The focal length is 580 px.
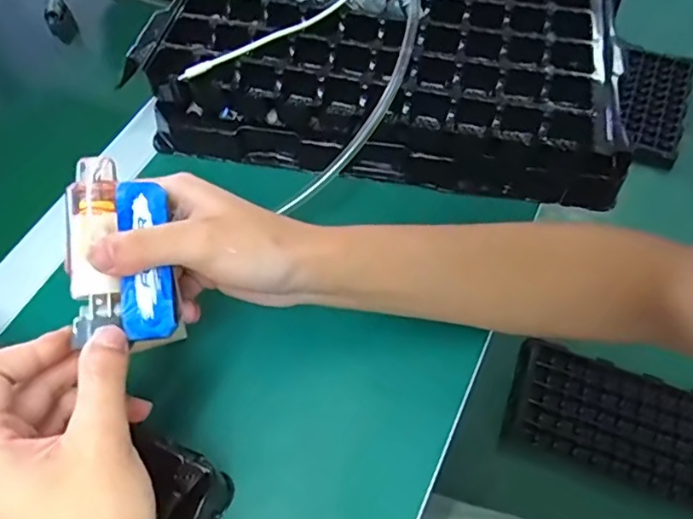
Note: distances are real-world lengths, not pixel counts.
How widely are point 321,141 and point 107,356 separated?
24.2 cm

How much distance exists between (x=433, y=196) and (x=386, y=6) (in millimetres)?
165

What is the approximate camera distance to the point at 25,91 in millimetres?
623

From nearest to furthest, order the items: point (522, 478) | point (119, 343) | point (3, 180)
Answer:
point (119, 343) → point (3, 180) → point (522, 478)

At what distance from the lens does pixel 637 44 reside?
146.9cm

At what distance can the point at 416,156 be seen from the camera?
1.419 ft

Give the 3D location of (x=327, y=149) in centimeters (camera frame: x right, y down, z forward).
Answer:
(-1.4, -8.4, 43.9)

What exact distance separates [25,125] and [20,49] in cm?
8.3

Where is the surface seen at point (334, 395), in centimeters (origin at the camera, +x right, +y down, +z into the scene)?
(-0.8, 8.6, 36.9)

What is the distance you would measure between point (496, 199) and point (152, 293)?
0.907 feet

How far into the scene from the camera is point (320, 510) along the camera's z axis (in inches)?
13.53

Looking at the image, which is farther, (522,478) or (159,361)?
(522,478)

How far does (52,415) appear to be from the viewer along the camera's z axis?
0.27 m

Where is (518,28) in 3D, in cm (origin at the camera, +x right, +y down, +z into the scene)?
(14.0, -18.8, 46.8)

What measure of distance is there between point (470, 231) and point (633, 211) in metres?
1.33

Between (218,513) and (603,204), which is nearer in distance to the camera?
(218,513)

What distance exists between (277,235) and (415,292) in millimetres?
93

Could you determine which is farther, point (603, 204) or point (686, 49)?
point (686, 49)

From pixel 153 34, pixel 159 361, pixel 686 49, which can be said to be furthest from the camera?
pixel 686 49

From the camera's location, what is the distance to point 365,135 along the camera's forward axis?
1.399ft

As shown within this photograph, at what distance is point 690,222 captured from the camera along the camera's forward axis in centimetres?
155.1

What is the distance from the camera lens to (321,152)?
1.450 ft

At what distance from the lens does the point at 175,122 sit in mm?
439
